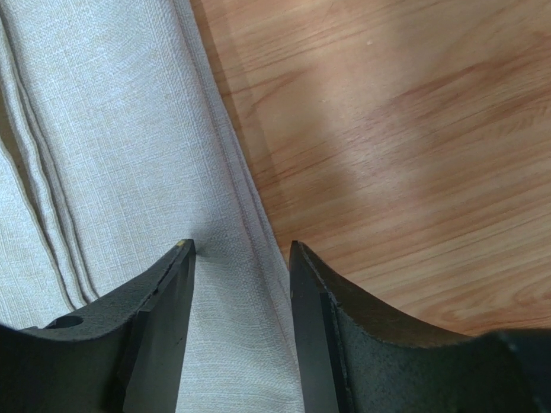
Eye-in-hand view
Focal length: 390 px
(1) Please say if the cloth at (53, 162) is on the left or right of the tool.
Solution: Left
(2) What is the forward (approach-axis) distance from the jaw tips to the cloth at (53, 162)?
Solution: Roughly 3.5 centimetres
